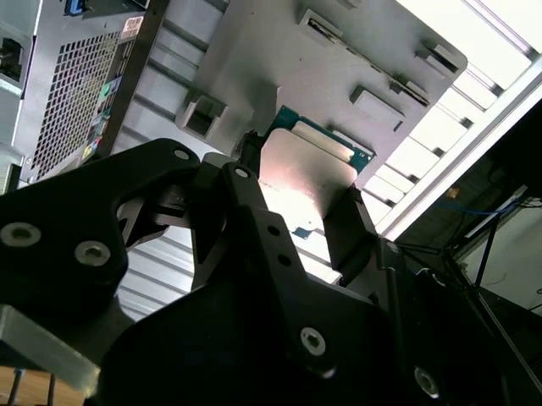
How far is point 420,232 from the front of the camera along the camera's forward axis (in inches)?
55.96

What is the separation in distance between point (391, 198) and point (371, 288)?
0.322 meters

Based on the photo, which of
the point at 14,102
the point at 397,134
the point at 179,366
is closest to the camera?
the point at 179,366

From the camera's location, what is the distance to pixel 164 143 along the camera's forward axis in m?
0.111

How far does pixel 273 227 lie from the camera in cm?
8.9

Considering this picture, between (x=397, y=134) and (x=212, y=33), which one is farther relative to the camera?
(x=397, y=134)

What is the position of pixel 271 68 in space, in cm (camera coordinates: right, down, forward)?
(0.1, -12.7, 31.8)

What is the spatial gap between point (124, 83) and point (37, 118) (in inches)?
5.20

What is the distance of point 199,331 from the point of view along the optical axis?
0.063 m

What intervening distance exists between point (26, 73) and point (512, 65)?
1.291 feet

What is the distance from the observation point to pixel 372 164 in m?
0.370

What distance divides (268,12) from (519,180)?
1111mm

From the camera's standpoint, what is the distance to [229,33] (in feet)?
0.997

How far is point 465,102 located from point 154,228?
35.0 centimetres

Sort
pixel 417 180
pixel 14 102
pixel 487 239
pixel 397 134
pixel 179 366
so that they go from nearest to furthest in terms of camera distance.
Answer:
pixel 179 366 < pixel 14 102 < pixel 397 134 < pixel 417 180 < pixel 487 239

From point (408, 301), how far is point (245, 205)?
0.168ft

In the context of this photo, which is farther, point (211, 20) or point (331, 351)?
point (211, 20)

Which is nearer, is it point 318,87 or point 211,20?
point 211,20

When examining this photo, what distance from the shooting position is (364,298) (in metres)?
0.093

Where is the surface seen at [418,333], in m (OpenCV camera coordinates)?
(0.035, 0.031, 0.079)

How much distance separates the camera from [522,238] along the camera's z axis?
126.1 cm

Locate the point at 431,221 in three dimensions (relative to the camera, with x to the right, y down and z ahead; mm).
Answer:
(670, 81, 1387)

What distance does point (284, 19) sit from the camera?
296 mm
